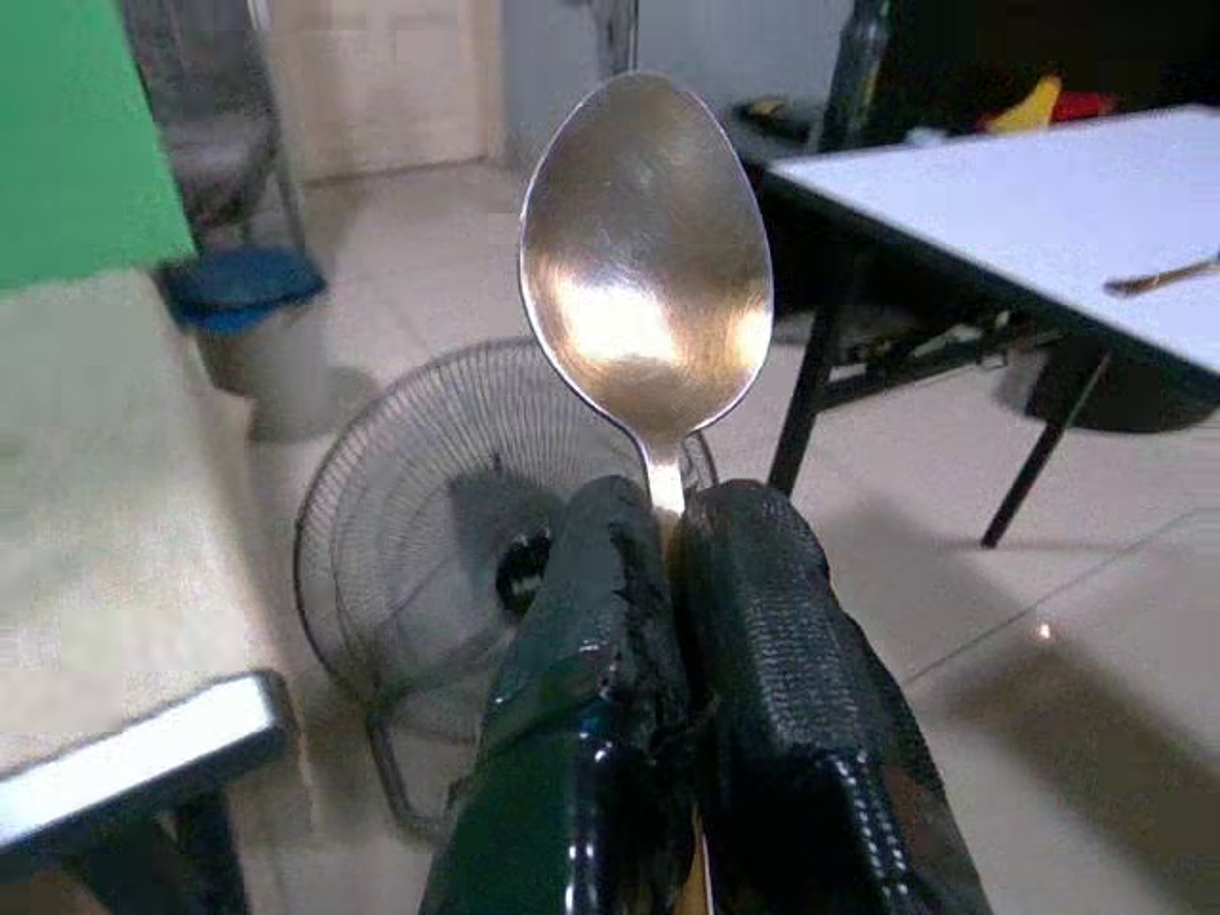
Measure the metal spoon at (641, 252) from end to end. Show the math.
Physical size ≈ 4.9 cm
Opposite edges: (558, 126), (739, 402)
Size in the image = √((739 − 558)² + (402 − 126)²) = 330 px
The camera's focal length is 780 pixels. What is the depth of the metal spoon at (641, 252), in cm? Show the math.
Distance = focal length × physical size / size in the image = 780 × 4.9 / 330 = 11.6 cm
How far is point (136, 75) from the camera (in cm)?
38.8
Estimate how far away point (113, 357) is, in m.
0.383
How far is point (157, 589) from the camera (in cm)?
28.0
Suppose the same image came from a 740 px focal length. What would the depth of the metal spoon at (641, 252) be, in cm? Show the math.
Distance = focal length × physical size / size in the image = 740 × 4.9 / 330 = 11.0 cm
